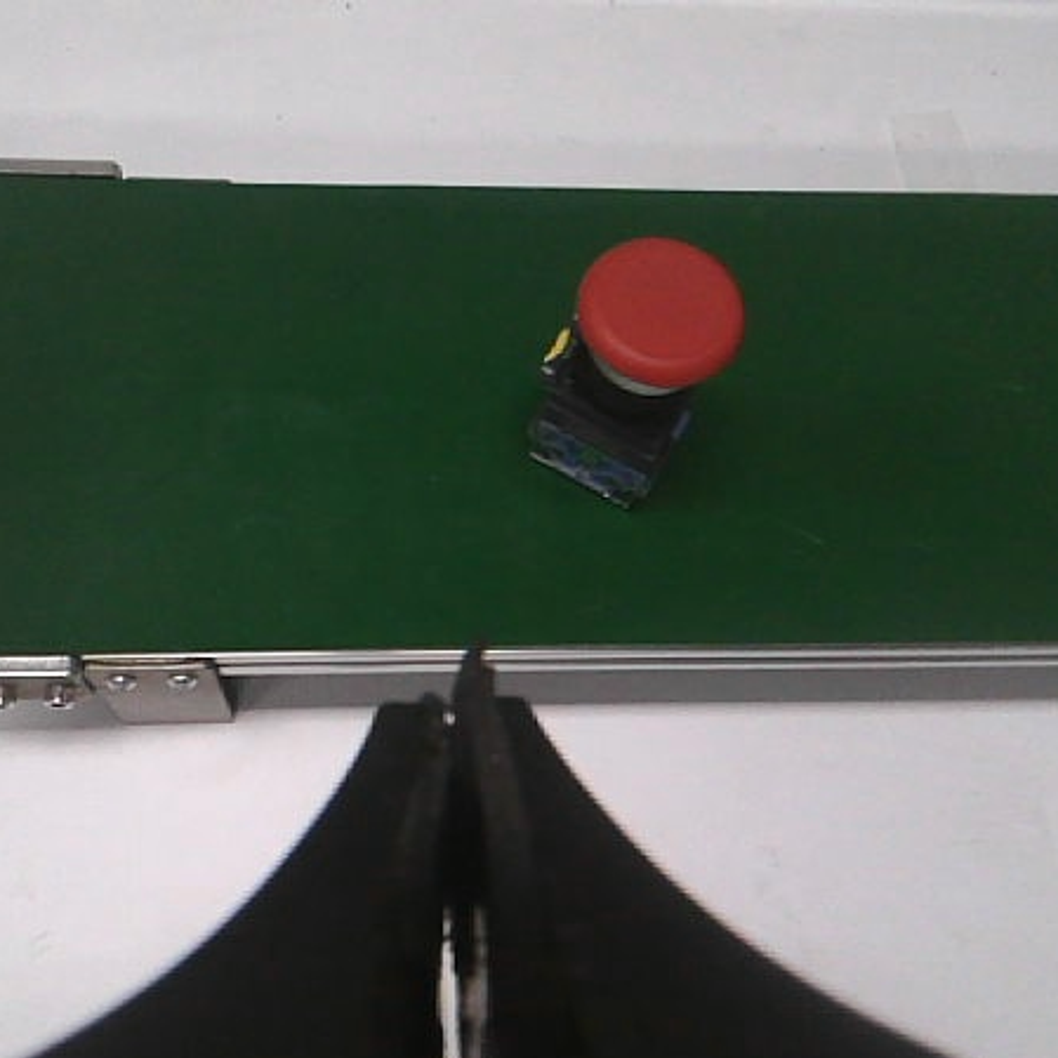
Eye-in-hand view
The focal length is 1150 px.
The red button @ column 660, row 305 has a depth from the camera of 25.7 centimeters.
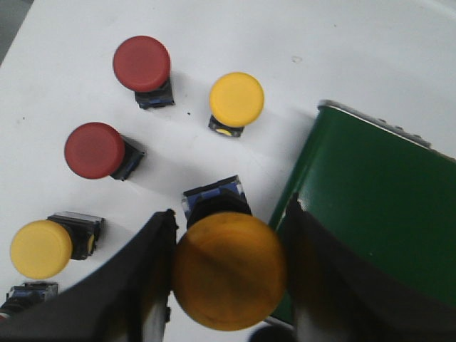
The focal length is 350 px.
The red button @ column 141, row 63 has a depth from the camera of 23.6 centimeters.
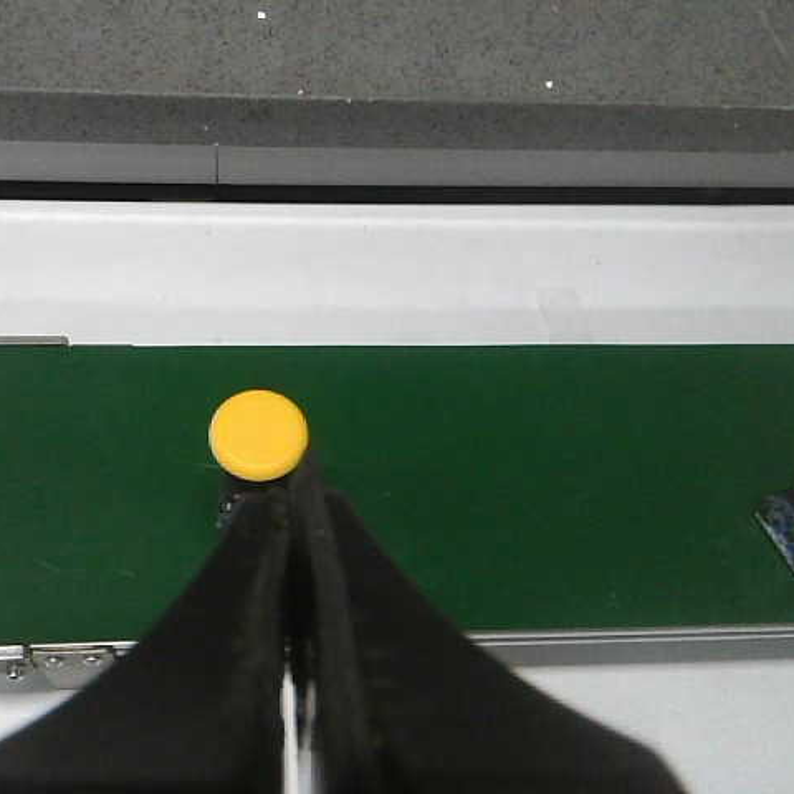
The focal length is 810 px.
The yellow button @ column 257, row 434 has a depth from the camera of 31.2 centimeters.
